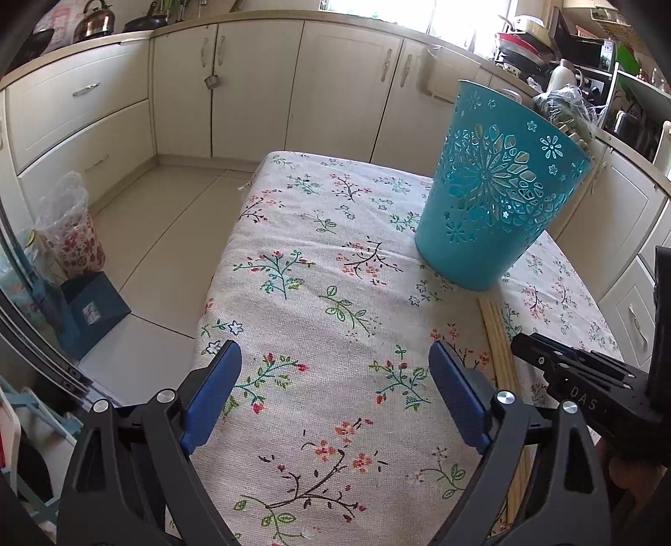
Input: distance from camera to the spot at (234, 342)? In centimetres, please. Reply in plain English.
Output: The estimated depth of the spot at (234, 342) from the camera is 10.8 centimetres.
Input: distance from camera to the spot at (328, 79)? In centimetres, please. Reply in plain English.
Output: The estimated depth of the spot at (328, 79) from the camera is 77.1 centimetres.
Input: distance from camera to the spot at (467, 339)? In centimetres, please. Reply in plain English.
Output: The estimated depth of the spot at (467, 339) from the camera is 17.2 centimetres.
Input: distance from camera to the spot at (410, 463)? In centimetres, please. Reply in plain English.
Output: The estimated depth of the spot at (410, 463) from the camera is 10.6 centimetres.
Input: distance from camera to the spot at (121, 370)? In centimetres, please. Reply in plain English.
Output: The estimated depth of the spot at (121, 370) from the camera is 43.6 centimetres.
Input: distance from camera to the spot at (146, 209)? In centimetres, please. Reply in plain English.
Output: The estimated depth of the spot at (146, 209) from the camera is 83.4 centimetres.
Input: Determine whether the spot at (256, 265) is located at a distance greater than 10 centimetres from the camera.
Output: yes
